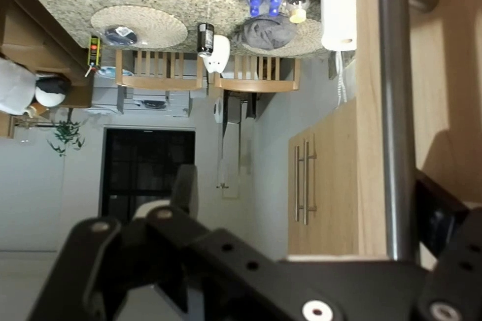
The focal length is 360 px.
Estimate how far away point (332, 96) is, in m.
1.689
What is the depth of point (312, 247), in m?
0.877
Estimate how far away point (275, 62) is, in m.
2.020
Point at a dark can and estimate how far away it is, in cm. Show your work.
Pixel: (205, 39)
Edge pixels: (204, 56), (206, 23)
Size in the image = sqrt((206 - 204)**2 + (56 - 23)**2) = 33 px
Real size ~ 12.9 cm
Depth = focal length * real size / size in the image = 360 * 12.9 / 33 = 140.7 cm
